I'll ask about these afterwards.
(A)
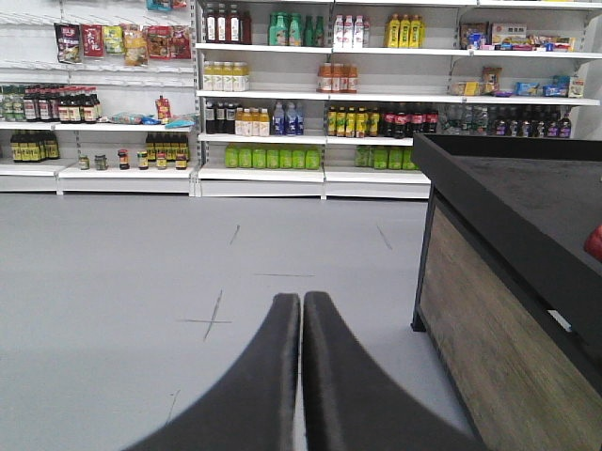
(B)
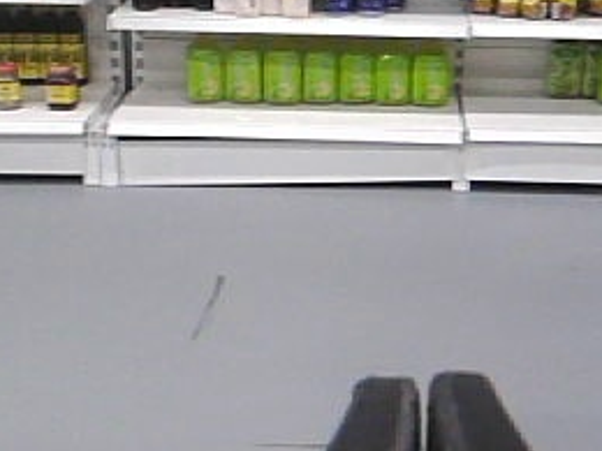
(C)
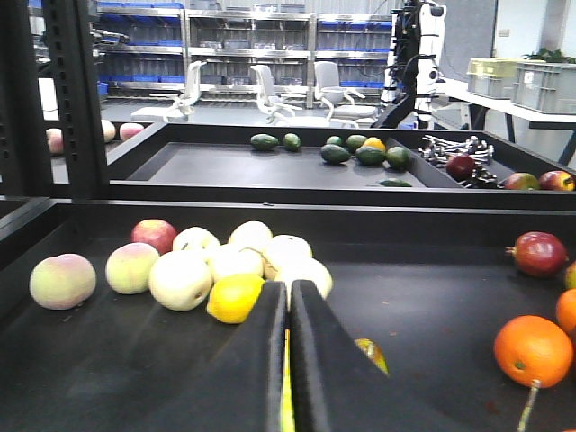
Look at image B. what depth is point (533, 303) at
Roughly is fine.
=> 2.3 meters
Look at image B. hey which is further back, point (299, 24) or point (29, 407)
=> point (299, 24)
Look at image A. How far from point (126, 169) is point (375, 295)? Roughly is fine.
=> 2.1 meters
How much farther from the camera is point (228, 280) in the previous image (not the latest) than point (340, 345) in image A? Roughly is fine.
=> 2.3 meters
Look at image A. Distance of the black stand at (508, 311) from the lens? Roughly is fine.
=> 1.0 meters
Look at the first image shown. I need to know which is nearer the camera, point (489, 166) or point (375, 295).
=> point (489, 166)
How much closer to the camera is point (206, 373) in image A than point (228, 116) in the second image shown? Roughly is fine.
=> 1.4 meters
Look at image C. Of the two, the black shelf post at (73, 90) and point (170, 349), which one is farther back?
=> the black shelf post at (73, 90)
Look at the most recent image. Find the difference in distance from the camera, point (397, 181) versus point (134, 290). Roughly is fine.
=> 0.4 meters
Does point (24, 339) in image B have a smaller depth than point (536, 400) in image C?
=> no
